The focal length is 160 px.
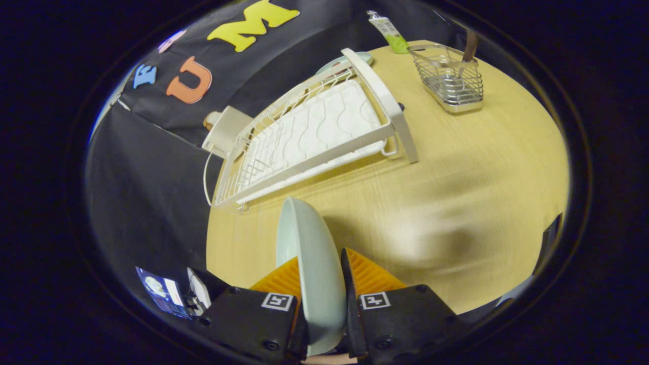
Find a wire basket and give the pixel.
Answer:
(448, 81)

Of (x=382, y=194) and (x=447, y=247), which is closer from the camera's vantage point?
(x=447, y=247)

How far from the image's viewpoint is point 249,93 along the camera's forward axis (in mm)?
608

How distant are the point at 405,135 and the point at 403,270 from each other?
161mm

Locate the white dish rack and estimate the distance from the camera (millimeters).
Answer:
(314,136), 310 millimeters

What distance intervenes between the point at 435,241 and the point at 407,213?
0.051m

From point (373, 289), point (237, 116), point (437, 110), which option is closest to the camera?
point (373, 289)

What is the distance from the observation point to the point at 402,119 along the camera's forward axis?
114mm

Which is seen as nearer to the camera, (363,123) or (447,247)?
(447,247)

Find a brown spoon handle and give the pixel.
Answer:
(470, 47)

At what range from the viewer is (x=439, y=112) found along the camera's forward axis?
0.582ft

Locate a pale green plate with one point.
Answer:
(306,254)

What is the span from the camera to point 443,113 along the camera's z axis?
0.172 metres

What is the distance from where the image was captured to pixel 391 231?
0.562 feet

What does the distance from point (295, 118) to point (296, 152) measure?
5.49 inches

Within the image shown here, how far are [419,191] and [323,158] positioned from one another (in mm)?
118

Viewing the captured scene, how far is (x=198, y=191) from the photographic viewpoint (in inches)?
30.95

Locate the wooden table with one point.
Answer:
(456,192)

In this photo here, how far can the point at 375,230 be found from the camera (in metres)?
0.183

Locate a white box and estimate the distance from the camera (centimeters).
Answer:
(225, 130), 45.7 centimeters

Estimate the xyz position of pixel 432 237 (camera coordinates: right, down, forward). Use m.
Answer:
(0.110, 0.063, 0.141)

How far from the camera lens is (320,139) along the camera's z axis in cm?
29.6

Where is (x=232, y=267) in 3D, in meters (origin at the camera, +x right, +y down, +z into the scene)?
(-0.280, 0.269, 0.353)
